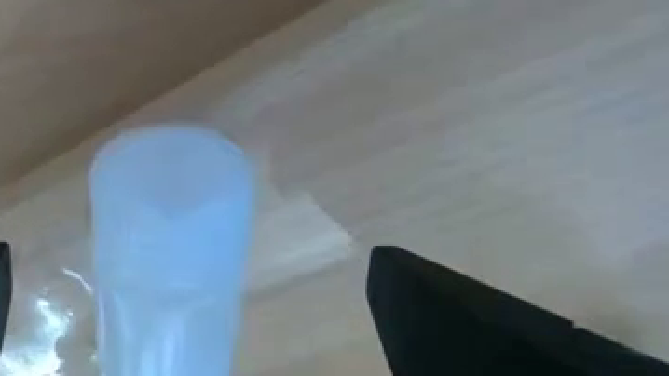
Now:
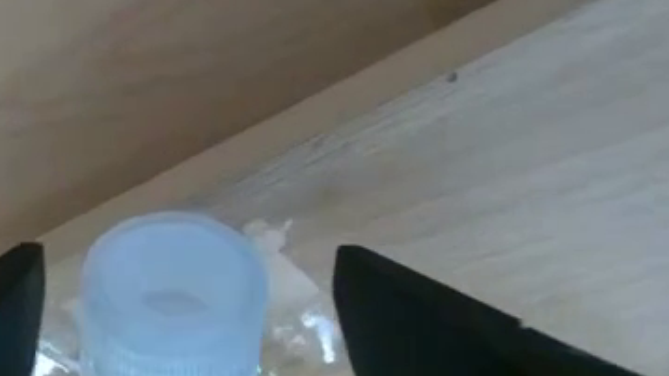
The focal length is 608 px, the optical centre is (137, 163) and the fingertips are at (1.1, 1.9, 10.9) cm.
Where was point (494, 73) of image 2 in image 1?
out of view
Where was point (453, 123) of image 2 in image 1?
[418, 36]
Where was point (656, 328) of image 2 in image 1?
[612, 229]
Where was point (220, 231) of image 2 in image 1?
[212, 139]
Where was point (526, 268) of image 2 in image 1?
[484, 173]
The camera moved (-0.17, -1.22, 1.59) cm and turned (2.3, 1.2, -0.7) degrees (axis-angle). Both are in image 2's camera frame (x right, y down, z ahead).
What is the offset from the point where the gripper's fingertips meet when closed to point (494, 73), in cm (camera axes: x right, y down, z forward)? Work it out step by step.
Same point in image 1: out of view, so can't triangulate
Depth by eye ≈ 9.4 cm
Right of the camera = (x − centre x) × depth / focal length = (494 − 137) × 9.4 / 608 = 5.5 cm
Down from the camera = (y − centre y) × depth / focal length = (73 − 163) × 9.4 / 608 = -1.4 cm
Offset = (right, down, depth) − fingertips = (5.5, -1.4, 9.4) − (1.1, 1.9, 10.9) = (4.4, -3.3, -1.5) cm
Is that point where the fingertips would close? no
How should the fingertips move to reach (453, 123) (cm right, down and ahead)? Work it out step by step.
Same point in image 1: (418, 36)
Lens distortion: small
With the camera's turn undone = (418, 36) rotated by (-2.3, -1.2, 0.7) degrees = (402, 66)
Disparity in y = 66 − 123 = -57 px
Pixels from centre = 66 − 163 = -97 px
Depth = (focal length × move down − pixels from centre × move ahead) / disparity = (608 × (-1.22) − (-97) × 1.59) / (-57) = (-741.76 − (-154.23)) / (-57) = -587.53 / (-57) = 10.3 cm
Right of the camera = (x − centre x) × depth / focal length = (453 − 137) × 10.3 / 608 = 5.4 cm
Down from the camera = (y − centre y) × depth / focal length = (123 − 163) × 10.3 / 608 = -0.7 cm
Offset = (right, down, depth) − fingertips = (5.4, -0.7, 10.3) − (1.1, 1.9, 10.9) = (4.3, -2.6, -0.6) cm
Is that point where the fingertips would close? no
